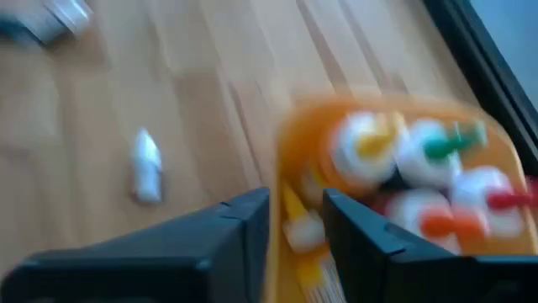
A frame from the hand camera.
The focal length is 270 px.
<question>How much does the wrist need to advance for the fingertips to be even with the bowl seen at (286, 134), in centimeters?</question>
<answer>5.4 centimeters</answer>
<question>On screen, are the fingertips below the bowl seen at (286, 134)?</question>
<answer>yes</answer>
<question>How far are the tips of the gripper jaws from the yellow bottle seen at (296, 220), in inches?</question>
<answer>2.7 inches</answer>
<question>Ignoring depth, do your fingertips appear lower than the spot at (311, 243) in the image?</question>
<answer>no</answer>
